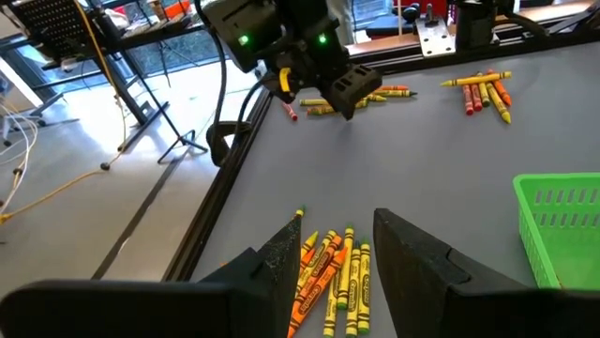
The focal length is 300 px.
- Camera-to-spot at (532, 294) range? In cm, please.
- 3.8 centimetres
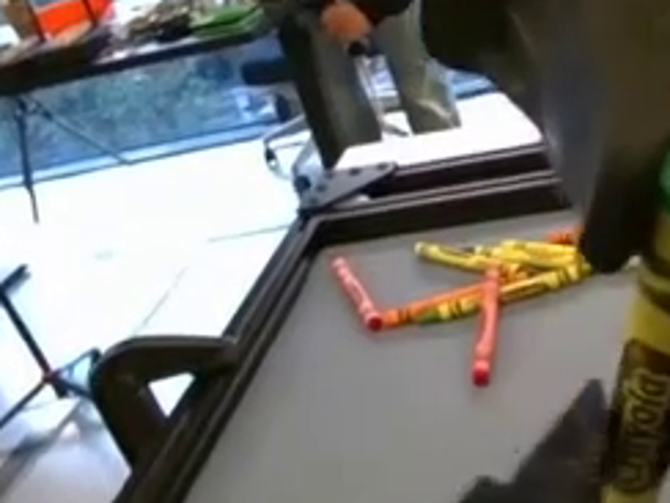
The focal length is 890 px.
- Camera-to-spot at (536, 287) range? In cm, please.
- 46.4 centimetres
